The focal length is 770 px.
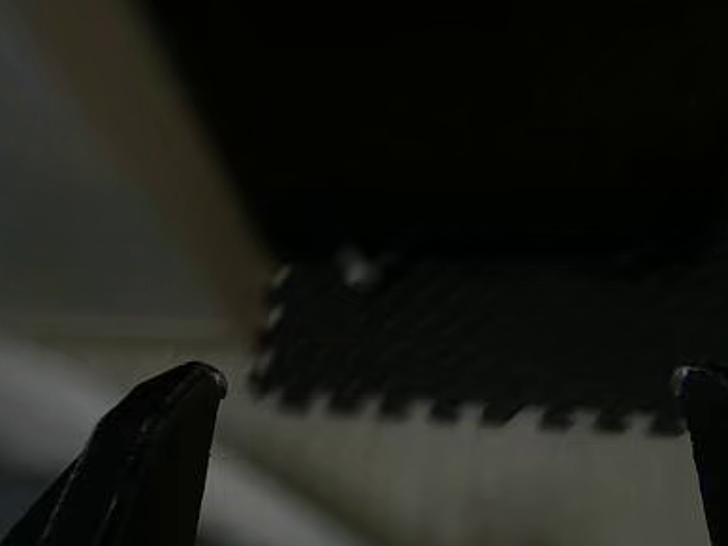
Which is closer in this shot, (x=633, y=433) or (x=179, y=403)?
(x=179, y=403)

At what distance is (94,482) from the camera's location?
78mm

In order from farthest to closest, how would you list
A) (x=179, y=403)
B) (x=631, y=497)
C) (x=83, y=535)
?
(x=631, y=497) → (x=179, y=403) → (x=83, y=535)

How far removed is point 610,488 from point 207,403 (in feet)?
2.492

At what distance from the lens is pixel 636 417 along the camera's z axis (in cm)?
80.8

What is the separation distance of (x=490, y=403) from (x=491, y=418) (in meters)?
0.016

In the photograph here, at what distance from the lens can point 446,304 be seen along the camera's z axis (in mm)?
895

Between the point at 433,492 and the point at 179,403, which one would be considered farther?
the point at 433,492

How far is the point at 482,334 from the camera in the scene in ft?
2.856

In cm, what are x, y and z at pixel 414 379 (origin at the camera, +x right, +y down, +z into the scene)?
(5.7, 11.9, 86.2)

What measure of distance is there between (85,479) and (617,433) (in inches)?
31.53

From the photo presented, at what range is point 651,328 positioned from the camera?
83.8cm

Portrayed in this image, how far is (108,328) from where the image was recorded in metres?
0.927

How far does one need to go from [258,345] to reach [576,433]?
1.222ft

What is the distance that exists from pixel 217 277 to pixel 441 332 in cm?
25.6

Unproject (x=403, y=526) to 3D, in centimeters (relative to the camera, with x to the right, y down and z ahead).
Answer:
(4.1, 26.6, 80.4)

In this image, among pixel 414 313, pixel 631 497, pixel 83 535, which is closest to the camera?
pixel 83 535

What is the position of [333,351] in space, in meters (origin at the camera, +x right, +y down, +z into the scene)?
(-0.035, 0.090, 0.892)

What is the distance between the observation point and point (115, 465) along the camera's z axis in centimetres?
8.0

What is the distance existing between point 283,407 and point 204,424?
0.789 meters

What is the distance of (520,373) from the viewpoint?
33.20 inches

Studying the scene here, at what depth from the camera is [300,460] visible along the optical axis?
0.850 meters

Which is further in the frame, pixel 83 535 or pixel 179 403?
pixel 179 403
